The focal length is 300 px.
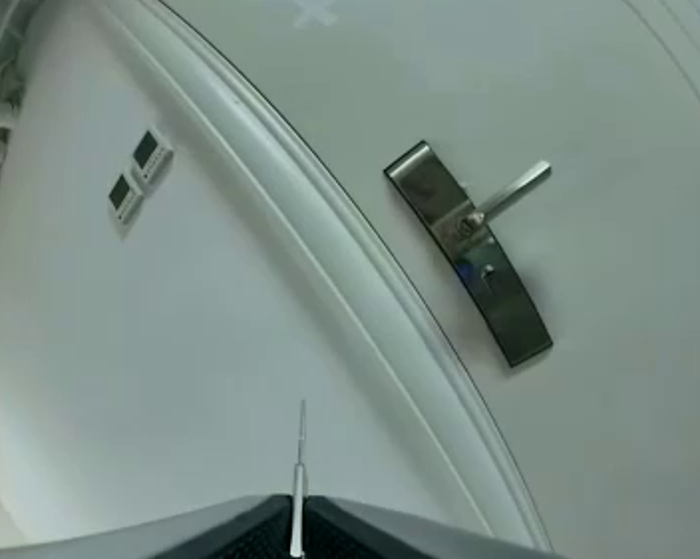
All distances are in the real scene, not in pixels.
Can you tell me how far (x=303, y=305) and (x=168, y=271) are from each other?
28.5 centimetres

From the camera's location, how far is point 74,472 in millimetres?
735

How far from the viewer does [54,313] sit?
0.629m

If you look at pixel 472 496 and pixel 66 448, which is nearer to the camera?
pixel 472 496

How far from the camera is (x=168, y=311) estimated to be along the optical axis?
52.3 cm

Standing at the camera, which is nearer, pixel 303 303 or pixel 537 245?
pixel 537 245

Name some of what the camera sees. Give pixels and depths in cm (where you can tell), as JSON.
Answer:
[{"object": "thin brass-coloured key", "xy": [299, 474]}, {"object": "dark metal lock plate", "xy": [470, 251], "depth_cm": 40.3}]

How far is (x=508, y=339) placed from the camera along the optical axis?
1.319 feet

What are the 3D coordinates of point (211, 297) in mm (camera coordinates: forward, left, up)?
(498, 244, -26)

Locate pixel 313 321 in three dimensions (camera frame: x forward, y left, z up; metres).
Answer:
(0.461, 0.056, -0.064)

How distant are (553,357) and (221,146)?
0.591 m

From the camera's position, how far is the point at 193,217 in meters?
0.491

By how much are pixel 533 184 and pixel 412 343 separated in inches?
10.01

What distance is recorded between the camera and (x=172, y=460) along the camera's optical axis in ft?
1.876

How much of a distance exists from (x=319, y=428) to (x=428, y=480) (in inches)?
8.38

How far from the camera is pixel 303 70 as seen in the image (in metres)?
0.433

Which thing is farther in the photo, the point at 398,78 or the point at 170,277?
the point at 170,277

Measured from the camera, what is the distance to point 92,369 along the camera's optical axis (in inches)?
23.91
